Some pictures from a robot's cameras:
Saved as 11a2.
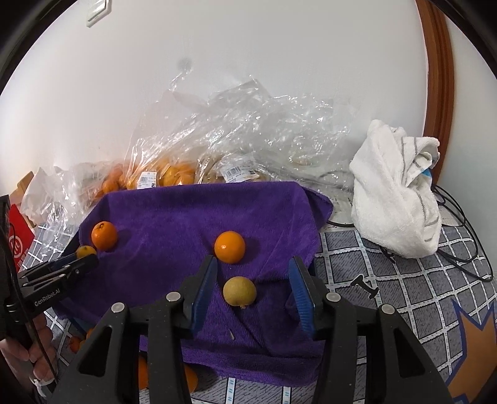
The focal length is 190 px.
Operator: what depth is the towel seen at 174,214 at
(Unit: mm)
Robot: 262 mm
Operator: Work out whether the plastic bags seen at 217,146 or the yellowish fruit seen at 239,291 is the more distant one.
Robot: the plastic bags
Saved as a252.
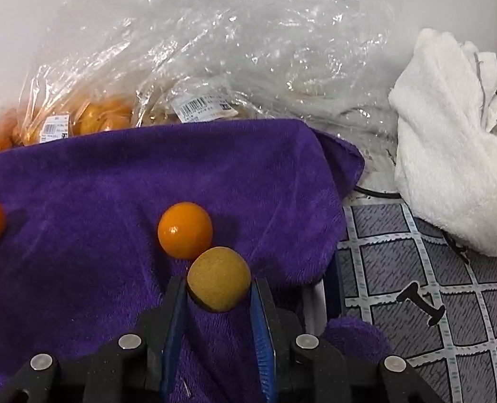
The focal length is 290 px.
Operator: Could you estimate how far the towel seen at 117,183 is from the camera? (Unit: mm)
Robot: 222 mm
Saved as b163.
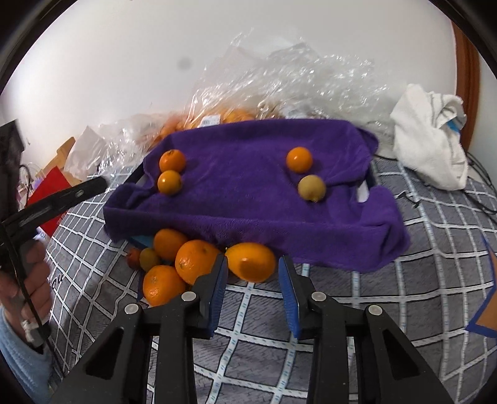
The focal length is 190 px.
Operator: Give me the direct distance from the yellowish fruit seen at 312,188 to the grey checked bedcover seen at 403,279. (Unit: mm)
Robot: 123 mm
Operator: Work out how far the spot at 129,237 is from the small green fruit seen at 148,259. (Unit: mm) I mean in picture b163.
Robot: 75 mm
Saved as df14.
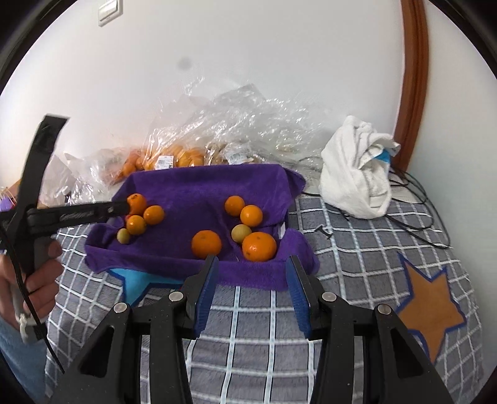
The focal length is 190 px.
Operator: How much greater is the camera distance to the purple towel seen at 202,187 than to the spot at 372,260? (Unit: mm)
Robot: 136 mm
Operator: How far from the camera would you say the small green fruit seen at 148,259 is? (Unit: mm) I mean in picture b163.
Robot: 167 mm
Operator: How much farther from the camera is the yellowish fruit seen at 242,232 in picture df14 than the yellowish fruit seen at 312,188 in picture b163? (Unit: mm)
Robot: 77 mm
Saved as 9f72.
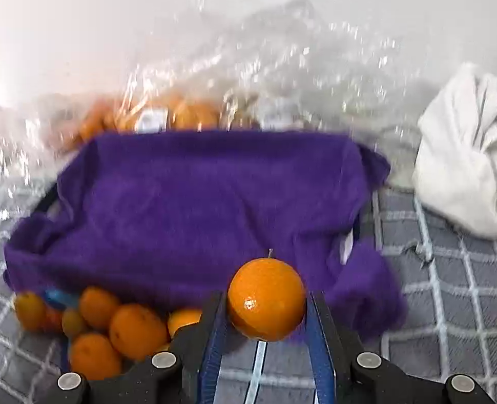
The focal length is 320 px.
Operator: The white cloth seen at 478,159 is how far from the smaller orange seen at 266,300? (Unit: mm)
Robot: 235 mm
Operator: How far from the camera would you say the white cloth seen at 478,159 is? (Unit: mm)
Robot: 220 mm
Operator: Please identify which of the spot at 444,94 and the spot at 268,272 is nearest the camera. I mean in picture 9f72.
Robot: the spot at 268,272
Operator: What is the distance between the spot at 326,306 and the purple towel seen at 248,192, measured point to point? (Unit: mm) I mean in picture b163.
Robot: 167 mm
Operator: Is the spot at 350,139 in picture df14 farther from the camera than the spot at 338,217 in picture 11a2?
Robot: yes
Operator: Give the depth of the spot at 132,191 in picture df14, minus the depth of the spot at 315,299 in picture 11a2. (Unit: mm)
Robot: 279 mm
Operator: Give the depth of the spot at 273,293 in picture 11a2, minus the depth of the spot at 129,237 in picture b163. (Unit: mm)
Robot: -55 mm
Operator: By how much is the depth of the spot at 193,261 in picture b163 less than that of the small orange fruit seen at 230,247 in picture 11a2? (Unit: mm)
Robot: 41 mm
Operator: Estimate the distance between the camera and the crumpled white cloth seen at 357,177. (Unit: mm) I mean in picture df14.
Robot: 256 mm
